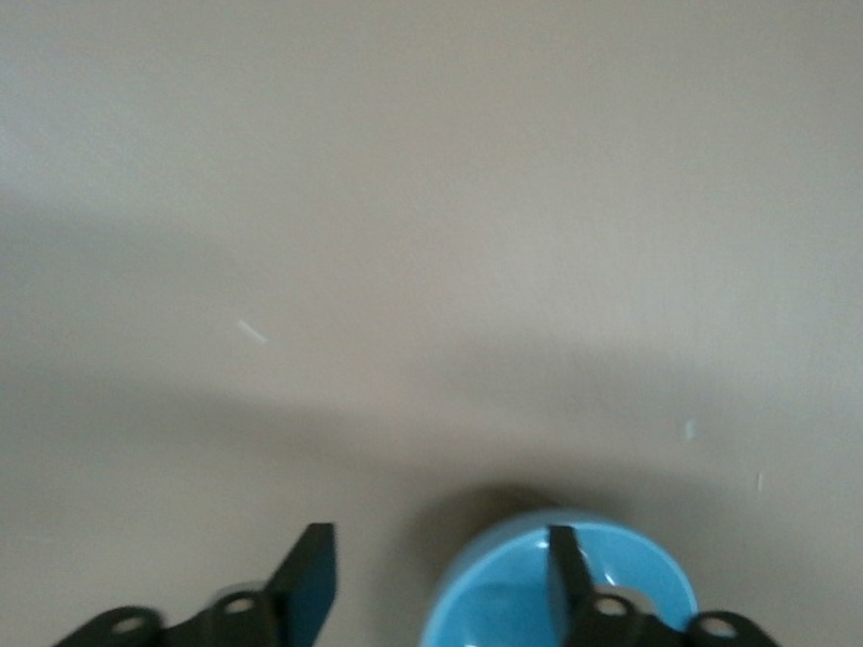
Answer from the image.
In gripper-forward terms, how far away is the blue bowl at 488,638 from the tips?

9.7 centimetres

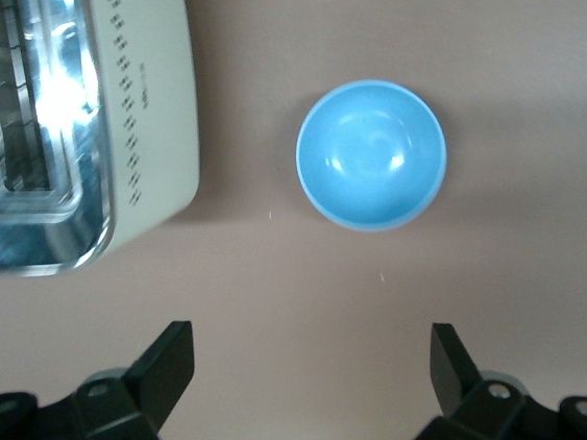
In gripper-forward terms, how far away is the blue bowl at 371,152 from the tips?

24.6 centimetres

